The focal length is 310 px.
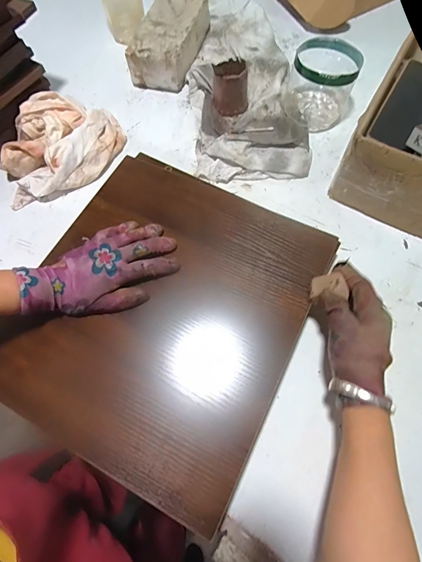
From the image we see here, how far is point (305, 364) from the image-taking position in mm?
404

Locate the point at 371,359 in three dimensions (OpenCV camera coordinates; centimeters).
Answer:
(16.0, 7.9, 31.1)

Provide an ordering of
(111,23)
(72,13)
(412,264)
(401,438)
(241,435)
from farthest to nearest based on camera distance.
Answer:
(72,13)
(111,23)
(412,264)
(401,438)
(241,435)

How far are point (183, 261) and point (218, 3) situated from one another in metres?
0.656

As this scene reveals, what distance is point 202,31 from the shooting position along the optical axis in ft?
2.063

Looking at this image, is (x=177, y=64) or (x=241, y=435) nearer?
(x=241, y=435)

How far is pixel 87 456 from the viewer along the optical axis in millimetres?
330

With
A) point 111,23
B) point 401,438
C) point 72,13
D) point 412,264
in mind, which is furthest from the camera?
point 72,13

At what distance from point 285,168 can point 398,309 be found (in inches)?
10.86

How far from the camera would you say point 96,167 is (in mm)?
527

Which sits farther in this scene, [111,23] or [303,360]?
[111,23]

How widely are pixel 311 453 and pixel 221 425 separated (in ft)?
0.398

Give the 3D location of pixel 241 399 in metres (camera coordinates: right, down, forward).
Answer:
(0.034, 0.132, 0.345)

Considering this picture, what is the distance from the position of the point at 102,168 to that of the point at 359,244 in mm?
436

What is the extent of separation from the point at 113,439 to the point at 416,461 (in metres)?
0.347

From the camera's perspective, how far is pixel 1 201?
531mm

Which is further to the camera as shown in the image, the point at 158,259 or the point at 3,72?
the point at 3,72

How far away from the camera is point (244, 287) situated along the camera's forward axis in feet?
1.304

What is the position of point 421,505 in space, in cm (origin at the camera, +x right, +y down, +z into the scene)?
(23.2, 24.8, 34.2)

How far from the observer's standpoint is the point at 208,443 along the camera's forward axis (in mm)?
329

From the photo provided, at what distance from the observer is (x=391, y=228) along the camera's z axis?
477mm

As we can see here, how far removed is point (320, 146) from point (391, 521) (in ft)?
1.710

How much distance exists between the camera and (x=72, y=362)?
1.231 ft
